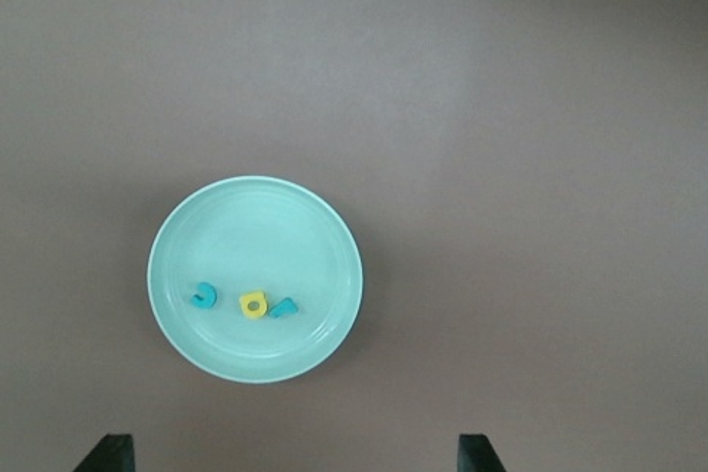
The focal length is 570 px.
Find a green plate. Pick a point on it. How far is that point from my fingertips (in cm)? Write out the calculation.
Where the fingertips would meet: pixel (297, 448), depth ≈ 16.4 cm
Green plate: pixel (251, 233), depth ≈ 53.9 cm
Forward = object depth - fingertip depth = 53.9 - 16.4 = 37.5 cm
Right of the fingertips ≈ -6.7 cm
Down from the fingertips ≈ -6.2 cm
Straight-line distance = √(forward² + right² + down²) = √(37.5² + (-6.7)² + (-6.2)²) = 38.6 cm
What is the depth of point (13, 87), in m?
0.512
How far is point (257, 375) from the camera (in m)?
0.544
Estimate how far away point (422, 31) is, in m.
0.516
